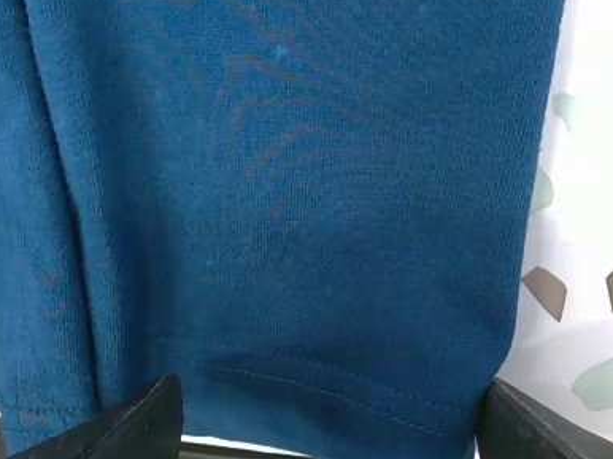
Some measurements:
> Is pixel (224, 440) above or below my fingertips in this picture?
Below.
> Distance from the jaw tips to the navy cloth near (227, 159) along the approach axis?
2.8 centimetres.
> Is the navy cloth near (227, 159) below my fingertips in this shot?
No.
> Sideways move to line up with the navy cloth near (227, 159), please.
Left by 2.1 centimetres.
